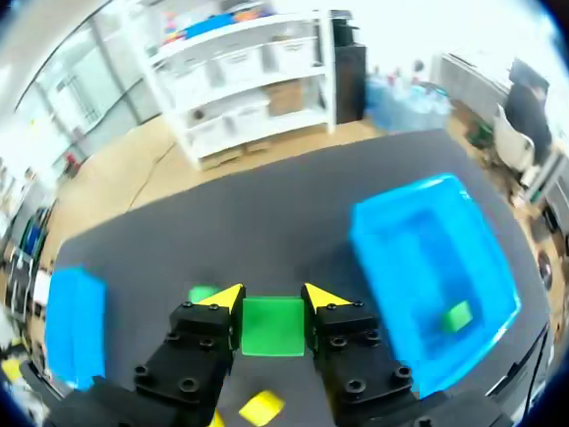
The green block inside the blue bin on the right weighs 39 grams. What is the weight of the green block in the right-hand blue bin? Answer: 39 grams.
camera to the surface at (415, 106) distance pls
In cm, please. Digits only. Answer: 104.9
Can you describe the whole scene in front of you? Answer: You are above a dark grey table with a blue bin on each side and a few green and yellow blocks, one of them in the right-hand bin. Behind the table is a bright room with a white shelving unit holding containers, and a person sits near a white chair at the right.
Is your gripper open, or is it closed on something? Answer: Closed on a green block.
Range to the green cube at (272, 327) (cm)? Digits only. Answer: 10.3
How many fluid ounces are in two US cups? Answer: There are 16 US fluid ounces in two US cups.
